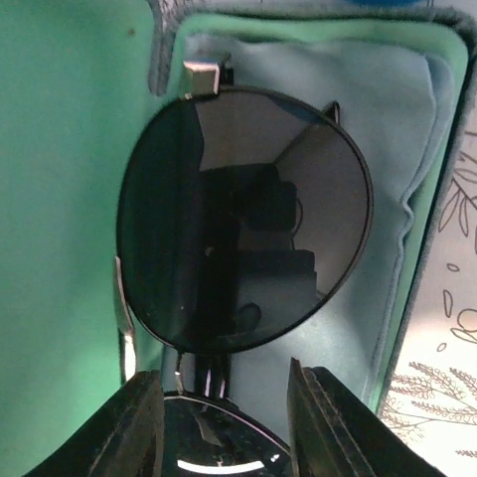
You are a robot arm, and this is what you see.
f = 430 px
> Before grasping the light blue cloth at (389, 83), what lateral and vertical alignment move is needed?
right: 1.2 in, up: 2.5 in
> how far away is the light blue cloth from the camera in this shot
3.4 in
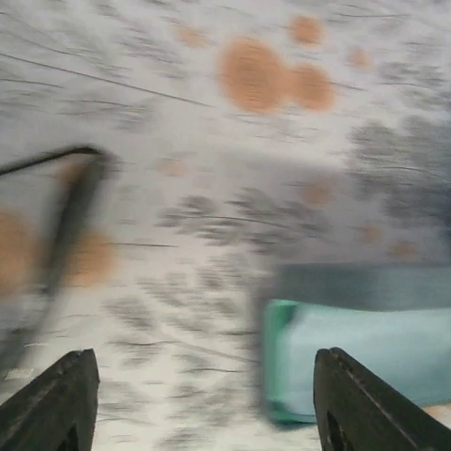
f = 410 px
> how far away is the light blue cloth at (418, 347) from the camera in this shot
10.2 in
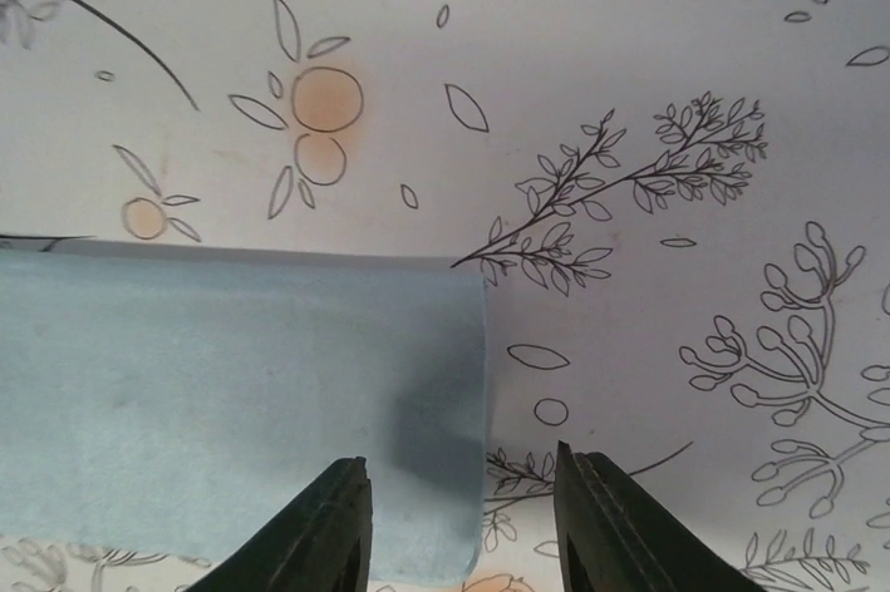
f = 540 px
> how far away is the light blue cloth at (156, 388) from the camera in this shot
4.3 in
